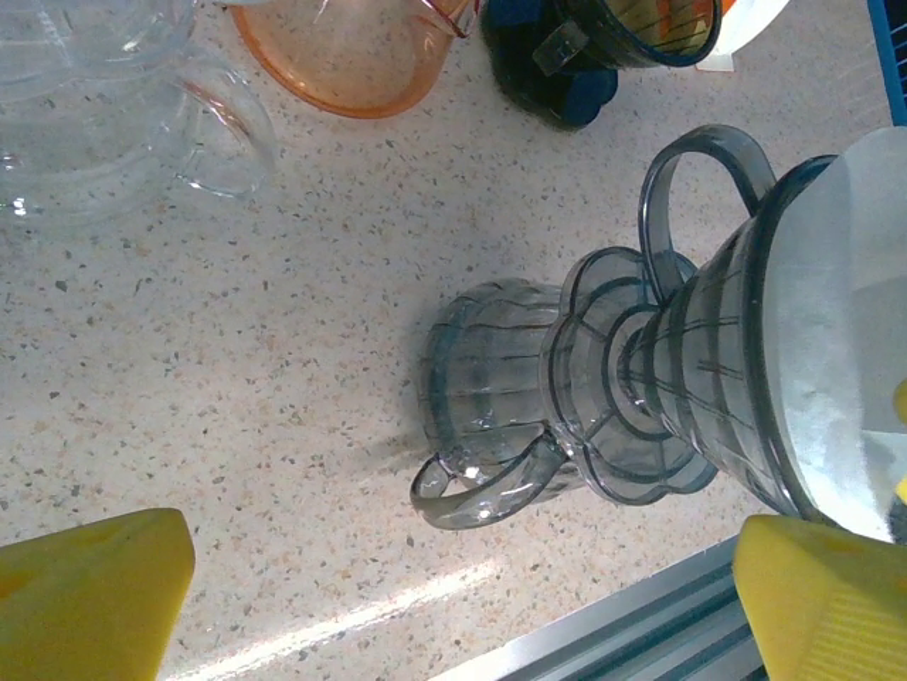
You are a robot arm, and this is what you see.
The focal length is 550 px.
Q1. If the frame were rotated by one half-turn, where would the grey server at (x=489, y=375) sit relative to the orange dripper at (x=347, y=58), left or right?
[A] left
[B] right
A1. A

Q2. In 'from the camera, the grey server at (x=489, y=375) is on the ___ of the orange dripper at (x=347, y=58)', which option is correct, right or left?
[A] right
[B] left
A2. A

